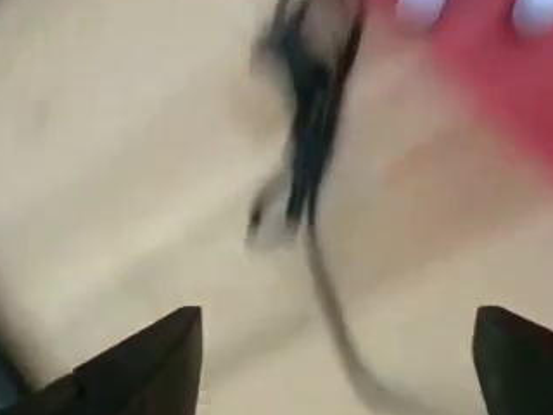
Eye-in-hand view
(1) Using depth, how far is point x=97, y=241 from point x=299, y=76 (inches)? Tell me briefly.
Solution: Measured point to point, point x=97, y=241 and point x=299, y=76 are 5 in apart.
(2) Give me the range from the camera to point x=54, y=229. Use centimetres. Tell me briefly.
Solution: The camera is separated from point x=54, y=229 by 30 cm.
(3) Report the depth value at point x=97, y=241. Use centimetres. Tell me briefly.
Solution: The distance from the camera to point x=97, y=241 is 30 cm.
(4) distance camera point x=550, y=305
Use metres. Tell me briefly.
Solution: Seen from the camera, point x=550, y=305 lies at a depth of 0.26 m.
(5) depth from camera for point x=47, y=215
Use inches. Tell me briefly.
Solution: The z-distance from the camera to point x=47, y=215 is 12 in.
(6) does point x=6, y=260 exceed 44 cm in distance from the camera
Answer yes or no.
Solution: no
